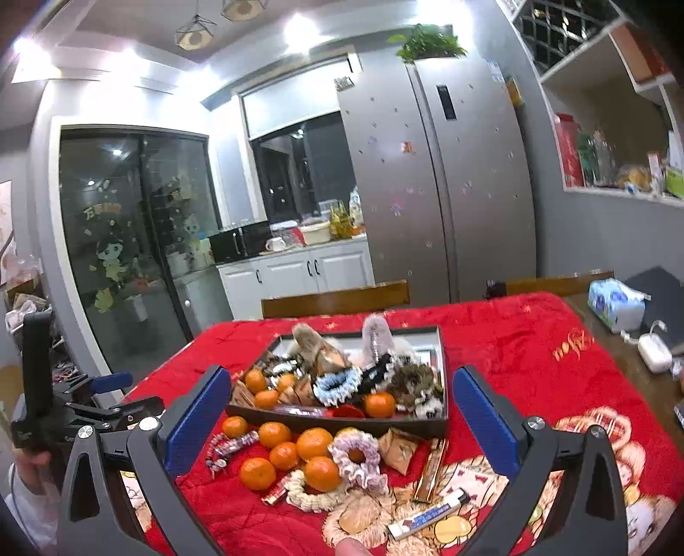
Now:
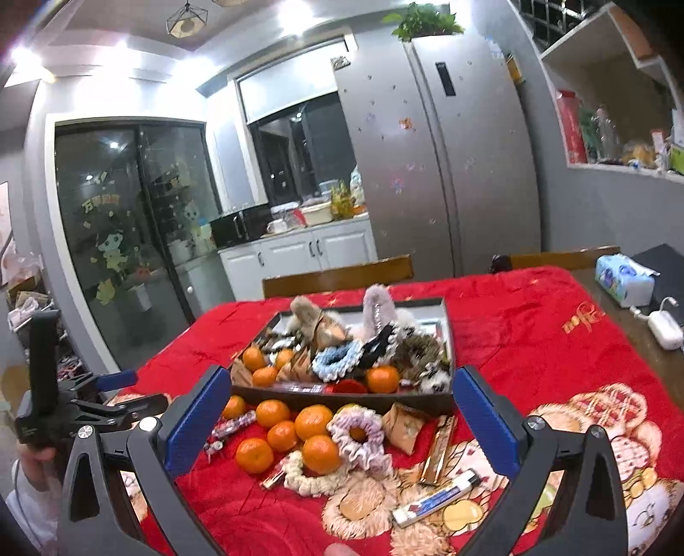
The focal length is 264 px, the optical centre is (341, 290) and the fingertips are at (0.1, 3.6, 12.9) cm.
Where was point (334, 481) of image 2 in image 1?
[333, 498]
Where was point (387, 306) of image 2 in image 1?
[384, 335]
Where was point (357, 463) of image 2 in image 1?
[356, 482]
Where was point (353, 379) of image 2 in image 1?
[352, 405]
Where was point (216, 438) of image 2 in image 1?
[220, 456]
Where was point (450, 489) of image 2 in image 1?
[441, 506]
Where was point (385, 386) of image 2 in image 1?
[382, 411]
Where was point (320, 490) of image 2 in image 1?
[321, 507]
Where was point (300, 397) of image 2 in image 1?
[301, 420]
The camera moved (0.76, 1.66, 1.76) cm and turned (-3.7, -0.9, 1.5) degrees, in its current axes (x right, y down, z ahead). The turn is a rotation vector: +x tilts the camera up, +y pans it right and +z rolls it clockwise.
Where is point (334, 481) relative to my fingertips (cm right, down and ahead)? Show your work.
In image 1: (333, 498)
Lens distortion: too large to triangulate
Depth: about 19.6 cm
Right of the camera: about -0.7 cm
Down from the camera: about 17.6 cm
From the fingertips = (right, down, depth) - fingertips = (-0.7, 17.6, 19.6) - (0.1, 3.6, 12.9) = (-0.8, 14.0, 6.7) cm
Is that point where the fingertips would close? no
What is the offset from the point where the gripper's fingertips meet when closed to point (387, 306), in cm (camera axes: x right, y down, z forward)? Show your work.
In image 1: (384, 335)
Lens distortion: small
With the camera's turn undone = (384, 335) rotated by (3.7, 0.9, -1.5) degrees = (389, 317)
Shift in y = 317 - 306 = 11 px
Pixels from centre = 317 - 290 = 27 px
Depth = (focal length * move down - pixels from centre * move ahead) / shift = (264 * 1.66 - 27 * 1.76) / 11 = (438.24 - 47.52) / 11 = 390.72 / 11 = 35.5 cm
Right of the camera = (x - centre x) * depth / focal length = (387 - 341) * 35.5 / 264 = 6.2 cm
Down from the camera = (y - centre y) * depth / focal length = (306 - 290) * 35.5 / 264 = 2.2 cm
From the fingertips = (right, down, depth) - fingertips = (6.2, 2.2, 35.5) - (0.1, 3.6, 12.9) = (6.1, -1.4, 22.6) cm
Is that point where the fingertips would close? no
